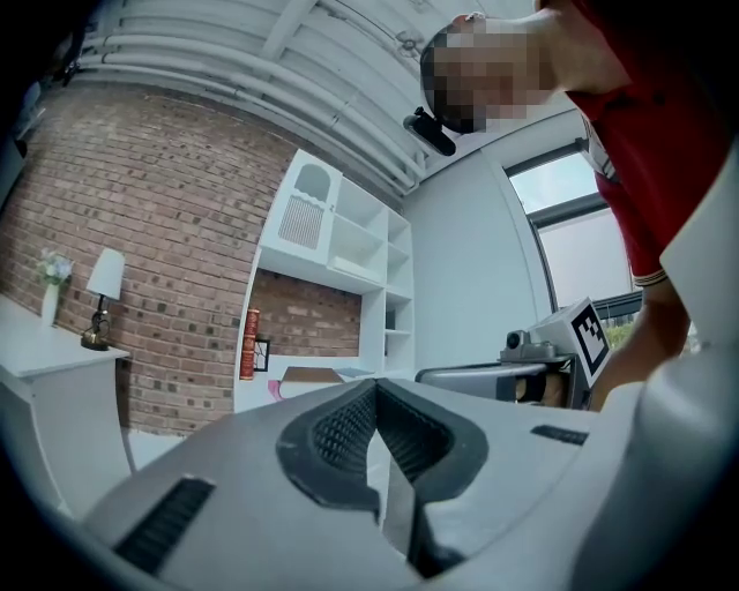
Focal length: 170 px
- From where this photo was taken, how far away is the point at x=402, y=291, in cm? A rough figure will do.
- 117 cm
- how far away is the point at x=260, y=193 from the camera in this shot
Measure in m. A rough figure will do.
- 0.91 m
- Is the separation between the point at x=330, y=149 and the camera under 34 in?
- no
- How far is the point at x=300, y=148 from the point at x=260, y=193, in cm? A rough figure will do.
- 64 cm
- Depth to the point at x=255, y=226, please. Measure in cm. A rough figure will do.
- 88 cm
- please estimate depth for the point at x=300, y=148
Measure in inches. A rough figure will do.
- 45 in
